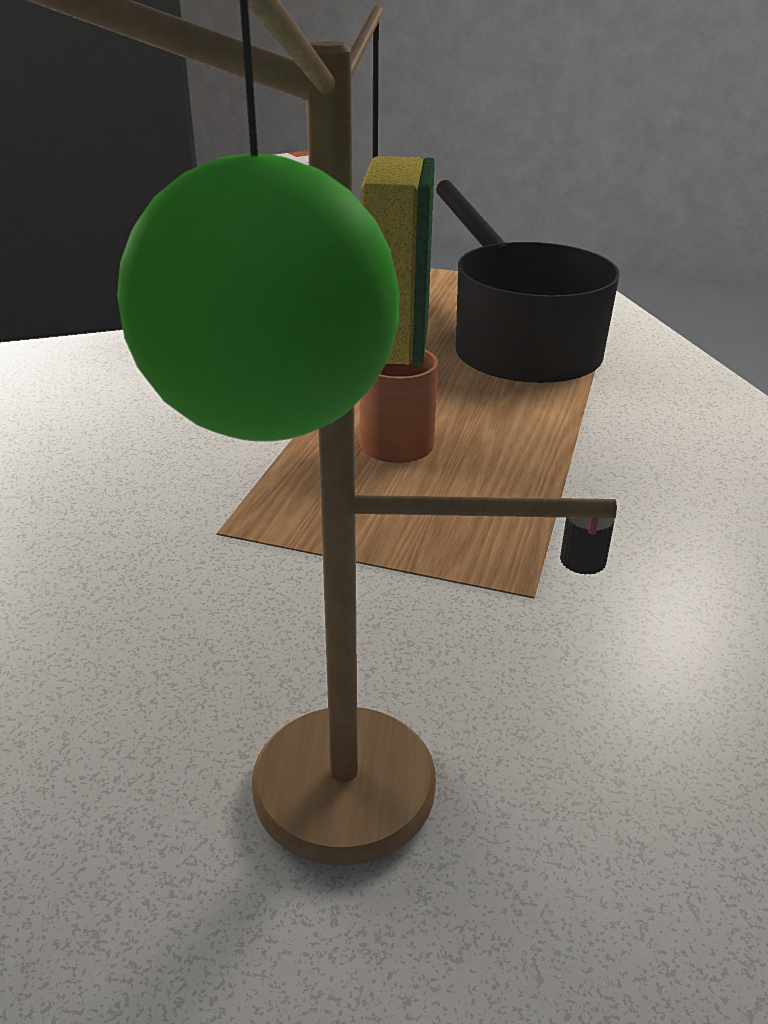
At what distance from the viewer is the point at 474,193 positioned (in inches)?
134.33

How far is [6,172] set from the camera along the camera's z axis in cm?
201.4

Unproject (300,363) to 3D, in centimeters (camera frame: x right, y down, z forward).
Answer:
(-1.8, -3.2, 19.1)

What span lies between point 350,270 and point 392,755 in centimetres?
37.1

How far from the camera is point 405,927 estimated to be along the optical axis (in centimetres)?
43.8

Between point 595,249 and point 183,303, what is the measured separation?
343.0 centimetres

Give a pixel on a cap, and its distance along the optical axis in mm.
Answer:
[586, 545], 398 mm

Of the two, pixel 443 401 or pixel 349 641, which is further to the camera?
pixel 443 401

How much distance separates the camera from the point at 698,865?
46.8 cm

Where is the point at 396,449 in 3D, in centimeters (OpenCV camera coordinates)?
(1.1, -5.5, 78.9)

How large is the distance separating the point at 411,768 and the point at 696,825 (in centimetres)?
15.9

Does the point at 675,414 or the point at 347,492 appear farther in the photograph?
the point at 675,414

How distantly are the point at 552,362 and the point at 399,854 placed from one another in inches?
22.97

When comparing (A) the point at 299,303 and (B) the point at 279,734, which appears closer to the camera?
(A) the point at 299,303

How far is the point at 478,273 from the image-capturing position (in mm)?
1009

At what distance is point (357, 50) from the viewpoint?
36.3 cm

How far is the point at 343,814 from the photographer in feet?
1.559

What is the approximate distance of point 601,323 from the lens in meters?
0.922

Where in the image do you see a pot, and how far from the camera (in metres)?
(529, 321), 0.893 metres
